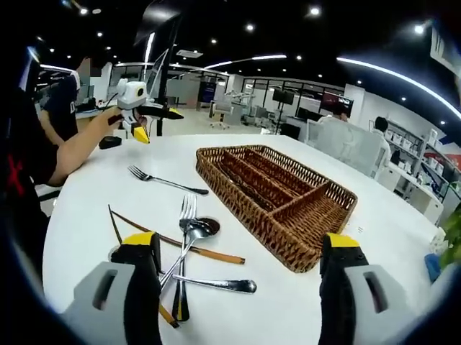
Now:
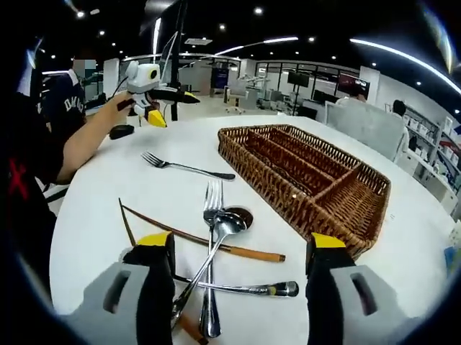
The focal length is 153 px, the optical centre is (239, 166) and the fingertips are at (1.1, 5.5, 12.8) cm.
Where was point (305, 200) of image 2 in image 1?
[262, 214]
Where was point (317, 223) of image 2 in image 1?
[273, 233]
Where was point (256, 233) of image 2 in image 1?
[221, 239]
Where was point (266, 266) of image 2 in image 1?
[229, 266]
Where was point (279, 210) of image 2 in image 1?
[243, 222]
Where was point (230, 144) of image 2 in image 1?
[206, 163]
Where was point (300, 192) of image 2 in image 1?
[258, 207]
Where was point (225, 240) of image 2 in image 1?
[195, 243]
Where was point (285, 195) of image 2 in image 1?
[247, 209]
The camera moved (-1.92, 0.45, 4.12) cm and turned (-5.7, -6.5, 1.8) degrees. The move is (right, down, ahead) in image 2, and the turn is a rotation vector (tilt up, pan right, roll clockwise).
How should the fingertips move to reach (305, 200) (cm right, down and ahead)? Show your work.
Match in image 1: (262, 214)
Lens distortion: too large to triangulate
Depth by eye ≈ 16.0 cm
Right of the camera ≈ 7.5 cm
Down from the camera ≈ 3.9 cm
From the fingertips = (right, down, depth) − fingertips = (7.5, 3.9, 16.0) − (1.1, 5.5, 12.8) = (6.4, -1.6, 3.2) cm
Between the fingers? no
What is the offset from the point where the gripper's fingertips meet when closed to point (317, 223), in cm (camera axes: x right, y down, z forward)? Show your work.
Match in image 1: (273, 233)
Lens distortion: too large to triangulate
Depth by eye ≈ 14.8 cm
Right of the camera ≈ 8.8 cm
Down from the camera ≈ 6.4 cm
From the fingertips = (right, down, depth) − fingertips = (8.8, 6.4, 14.8) − (1.1, 5.5, 12.8) = (7.7, 0.9, 2.0) cm
Between the fingers? no
